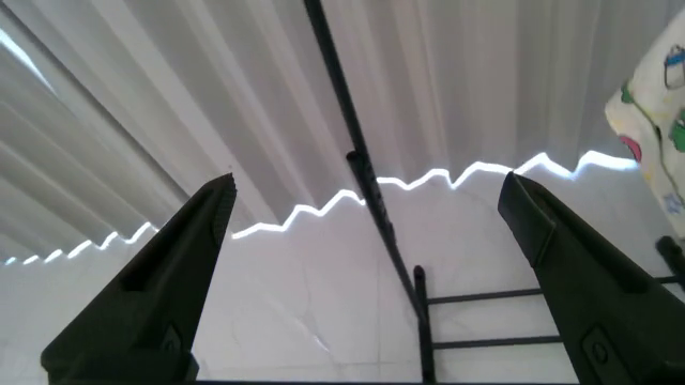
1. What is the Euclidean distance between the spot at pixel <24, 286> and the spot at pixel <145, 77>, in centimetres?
Straight line: 137.9cm.
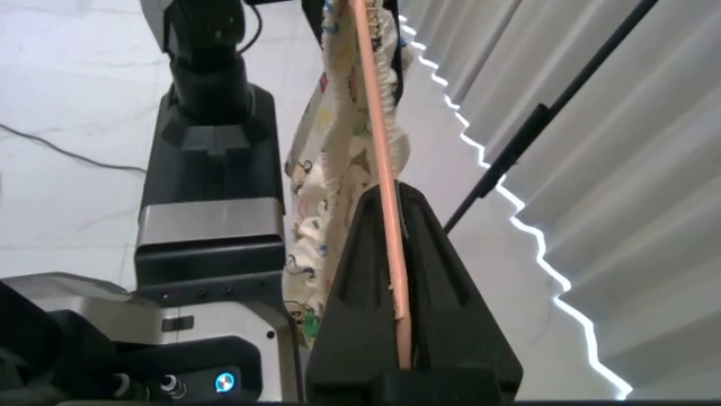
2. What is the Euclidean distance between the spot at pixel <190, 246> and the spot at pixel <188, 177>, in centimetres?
Straight line: 8.9cm.
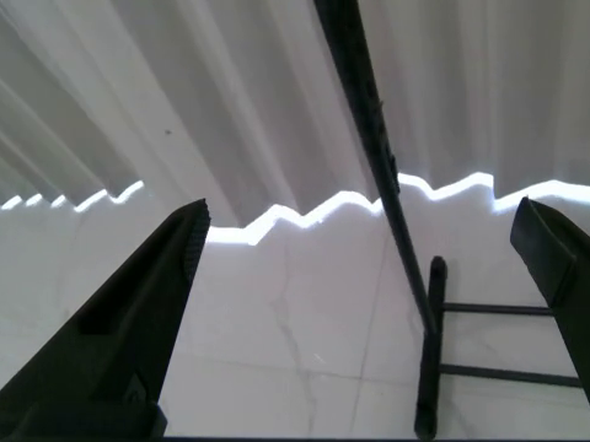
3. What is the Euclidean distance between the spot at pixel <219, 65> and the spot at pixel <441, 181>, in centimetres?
Straight line: 66.6cm.
